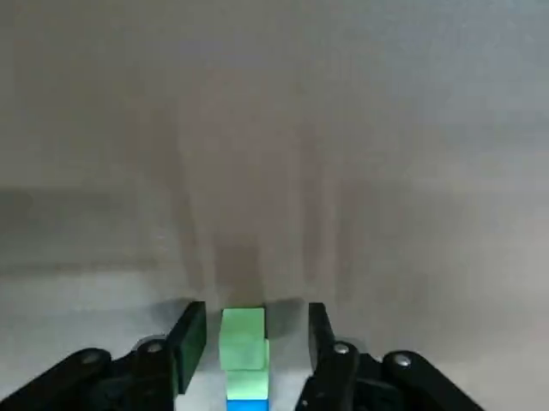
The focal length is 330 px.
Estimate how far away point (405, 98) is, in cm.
12.8
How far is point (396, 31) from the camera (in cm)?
11.9
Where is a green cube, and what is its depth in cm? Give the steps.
Pixel: (243, 324)
Opposite edges: (241, 308), (241, 369)
Span in the image = 369 - 308 = 61 px
Real span ≈ 2.6 cm
Depth = focal length · real span / span in the image = 330 · 2.6 / 61 = 14.1 cm
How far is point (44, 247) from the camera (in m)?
0.143
